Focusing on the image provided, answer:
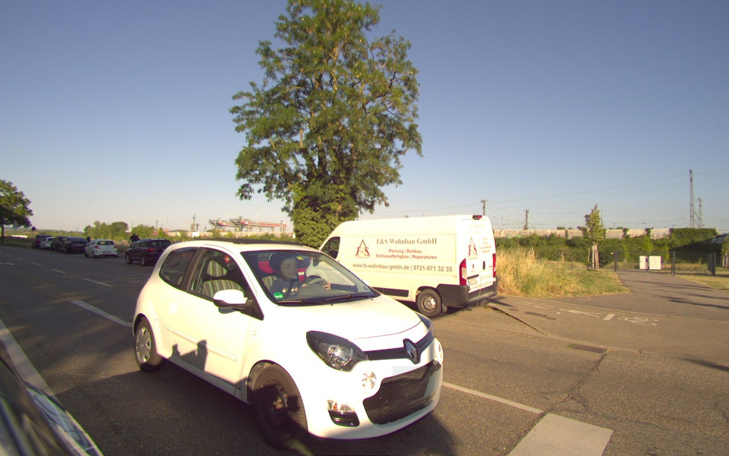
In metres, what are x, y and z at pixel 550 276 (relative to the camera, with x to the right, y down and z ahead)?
(6.79, 1.70, 13.44)

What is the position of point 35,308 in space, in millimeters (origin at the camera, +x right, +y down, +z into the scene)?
(-6649, 1632, 7781)

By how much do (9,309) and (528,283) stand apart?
13.7 metres

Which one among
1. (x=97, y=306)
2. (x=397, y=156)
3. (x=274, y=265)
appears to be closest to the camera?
(x=274, y=265)

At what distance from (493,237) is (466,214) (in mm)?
1245

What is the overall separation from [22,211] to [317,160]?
79.8m

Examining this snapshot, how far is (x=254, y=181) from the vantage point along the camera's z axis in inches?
875

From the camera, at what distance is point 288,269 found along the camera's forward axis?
4259 millimetres

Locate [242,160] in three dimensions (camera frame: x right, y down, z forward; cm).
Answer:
(-593, -329, 1930)

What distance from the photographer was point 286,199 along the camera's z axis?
2377 cm

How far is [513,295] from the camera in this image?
12343 millimetres

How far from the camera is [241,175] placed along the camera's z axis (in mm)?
22166

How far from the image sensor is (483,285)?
31.0ft

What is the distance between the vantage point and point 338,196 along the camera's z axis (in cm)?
2124

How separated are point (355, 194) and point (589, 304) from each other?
14.7 metres

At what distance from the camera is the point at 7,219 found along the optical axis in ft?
215

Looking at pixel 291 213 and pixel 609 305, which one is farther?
pixel 291 213

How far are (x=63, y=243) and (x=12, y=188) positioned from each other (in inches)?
1816

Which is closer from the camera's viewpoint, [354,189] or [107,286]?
[107,286]

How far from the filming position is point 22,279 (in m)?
13.2

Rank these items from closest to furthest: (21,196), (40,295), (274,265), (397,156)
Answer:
1. (274,265)
2. (40,295)
3. (397,156)
4. (21,196)

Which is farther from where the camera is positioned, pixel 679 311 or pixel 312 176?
pixel 312 176

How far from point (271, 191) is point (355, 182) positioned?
5951 millimetres
